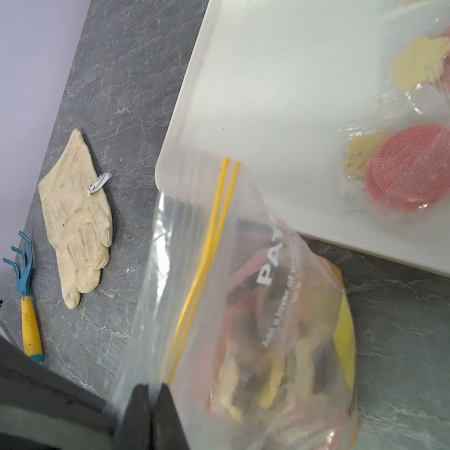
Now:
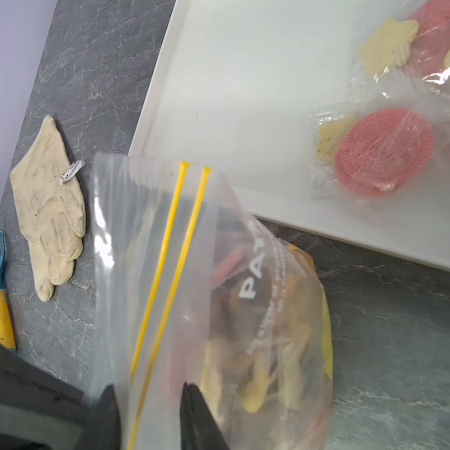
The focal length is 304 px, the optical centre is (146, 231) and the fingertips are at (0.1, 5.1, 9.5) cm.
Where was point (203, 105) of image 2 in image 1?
[230, 119]
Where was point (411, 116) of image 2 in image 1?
[446, 132]
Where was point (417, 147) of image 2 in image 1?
out of view
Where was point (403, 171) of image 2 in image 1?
[438, 186]
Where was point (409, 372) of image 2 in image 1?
[447, 390]
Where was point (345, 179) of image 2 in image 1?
[377, 193]
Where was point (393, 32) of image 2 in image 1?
[425, 49]
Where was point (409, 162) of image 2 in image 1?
[444, 178]
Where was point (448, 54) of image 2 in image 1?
out of view
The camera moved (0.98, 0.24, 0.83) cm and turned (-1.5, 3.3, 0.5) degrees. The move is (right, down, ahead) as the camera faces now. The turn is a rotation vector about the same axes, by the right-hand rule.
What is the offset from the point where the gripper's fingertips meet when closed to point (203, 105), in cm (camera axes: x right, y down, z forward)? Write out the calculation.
Match in image 1: (230, 119)
Lens distortion: small
Without the rotation = (230, 119) rotated by (1.5, -3.3, -0.5) degrees = (211, 111)
Shift in x = 211 − 203 = 8 px, too small to triangulate
Depth ≈ 28.8 cm
Right of the camera ≈ 5.4 cm
Down from the camera ≈ -11.1 cm
From the fingertips = (right, down, depth) − fingertips = (5.4, -11.1, 28.8) − (0.1, 5.1, 9.5) = (5.3, -16.2, 19.3) cm
Between the fingers? no
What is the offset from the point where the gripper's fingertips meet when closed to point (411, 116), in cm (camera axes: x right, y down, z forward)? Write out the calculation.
Match in image 1: (446, 132)
Lens distortion: small, but non-square pixels can throw off triangulation
Depth ≈ 17.6 cm
Right of the camera ≈ 15.4 cm
Down from the camera ≈ -6.2 cm
From the fingertips = (right, down, depth) − fingertips = (15.4, -6.2, 17.6) − (0.1, 5.1, 9.5) = (15.3, -11.3, 8.1) cm
Between the fingers? no
